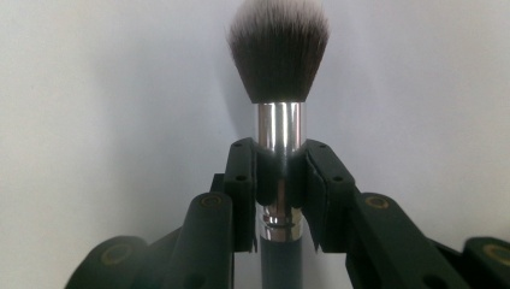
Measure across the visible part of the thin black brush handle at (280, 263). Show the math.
True size ~ 1.4 cm
Opposite edges: (261, 263), (301, 263)
Apparent size = 301 - 261 = 40 px
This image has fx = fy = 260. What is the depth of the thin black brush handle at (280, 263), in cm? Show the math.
Depth = focal length * true size / apparent size = 260 * 1.4 / 40 = 9.1 cm
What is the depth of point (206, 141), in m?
0.131
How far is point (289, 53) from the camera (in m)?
0.079
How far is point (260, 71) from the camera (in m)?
0.082
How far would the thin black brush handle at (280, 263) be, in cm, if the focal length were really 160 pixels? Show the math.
Depth = focal length * true size / apparent size = 160 * 1.4 / 40 = 5.6 cm
